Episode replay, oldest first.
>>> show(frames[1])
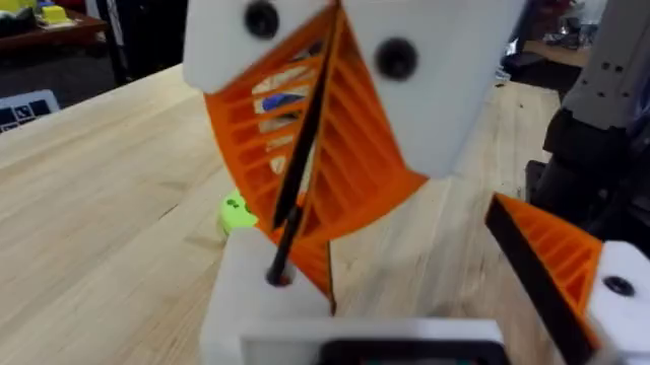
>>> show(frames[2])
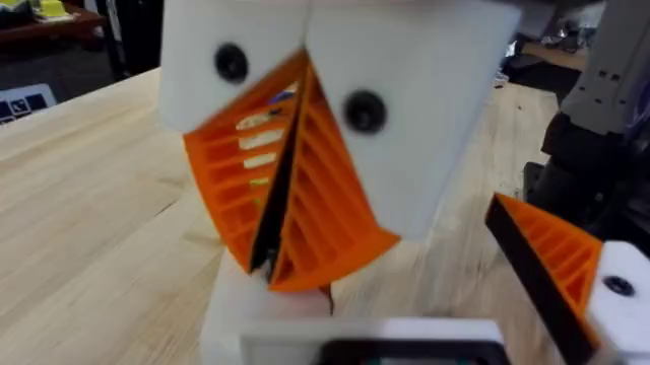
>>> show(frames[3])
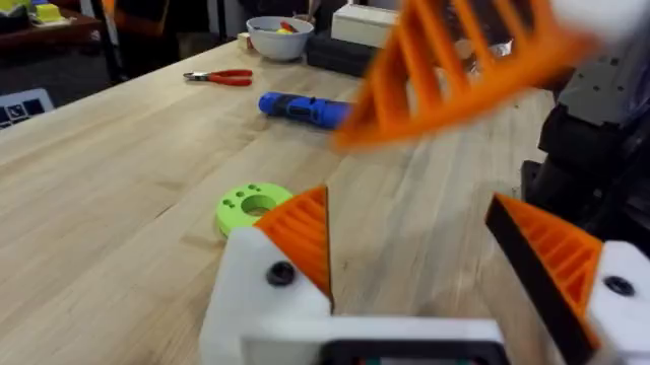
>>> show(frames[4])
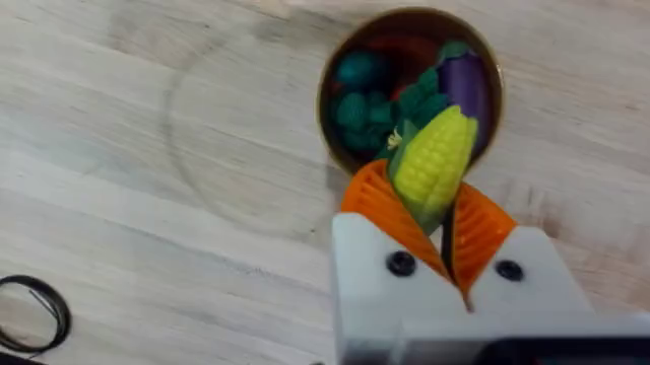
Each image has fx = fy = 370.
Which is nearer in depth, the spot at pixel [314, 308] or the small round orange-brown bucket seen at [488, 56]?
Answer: The small round orange-brown bucket seen at [488, 56] is closest.
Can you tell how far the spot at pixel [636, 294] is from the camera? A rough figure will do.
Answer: 388 millimeters from the camera.
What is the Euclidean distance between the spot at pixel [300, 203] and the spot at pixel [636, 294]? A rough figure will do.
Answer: About 366 millimeters, straight-line.
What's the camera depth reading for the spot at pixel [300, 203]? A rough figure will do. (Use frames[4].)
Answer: 391 millimeters, roughly.
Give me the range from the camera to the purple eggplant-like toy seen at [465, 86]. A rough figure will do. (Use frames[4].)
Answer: About 290 millimeters from the camera.
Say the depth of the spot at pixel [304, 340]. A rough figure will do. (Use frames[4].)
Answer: 414 millimeters, roughly.
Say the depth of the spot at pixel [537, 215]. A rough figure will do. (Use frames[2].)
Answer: 181 millimeters or so.
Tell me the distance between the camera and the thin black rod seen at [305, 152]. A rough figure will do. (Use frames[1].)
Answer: It's roughly 151 millimeters from the lens.
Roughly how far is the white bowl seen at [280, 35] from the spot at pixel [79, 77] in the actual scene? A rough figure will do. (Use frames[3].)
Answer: 2680 millimeters
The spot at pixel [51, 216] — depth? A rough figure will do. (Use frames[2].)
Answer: Its depth is about 384 millimeters.
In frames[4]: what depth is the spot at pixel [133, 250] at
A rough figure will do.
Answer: 407 millimeters or so.
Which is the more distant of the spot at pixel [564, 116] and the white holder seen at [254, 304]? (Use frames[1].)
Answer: I think the spot at pixel [564, 116].
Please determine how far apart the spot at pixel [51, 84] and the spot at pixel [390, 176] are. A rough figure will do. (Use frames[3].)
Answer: Close to 3012 millimeters.
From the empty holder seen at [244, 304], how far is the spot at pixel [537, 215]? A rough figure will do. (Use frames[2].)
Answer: That's roughly 147 millimeters.
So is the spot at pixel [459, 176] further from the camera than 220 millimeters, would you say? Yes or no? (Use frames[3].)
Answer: Yes.
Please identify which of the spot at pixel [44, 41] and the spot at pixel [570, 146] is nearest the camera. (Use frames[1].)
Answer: The spot at pixel [570, 146] is the nearer one.
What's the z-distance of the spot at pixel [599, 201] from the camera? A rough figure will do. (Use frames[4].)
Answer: Looks like 376 millimeters.
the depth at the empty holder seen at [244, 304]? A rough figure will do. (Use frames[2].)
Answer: The camera is 116 millimeters from the empty holder seen at [244, 304].
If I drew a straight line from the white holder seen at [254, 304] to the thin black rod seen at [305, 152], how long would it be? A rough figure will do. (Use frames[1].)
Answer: Somewhere around 64 millimeters.
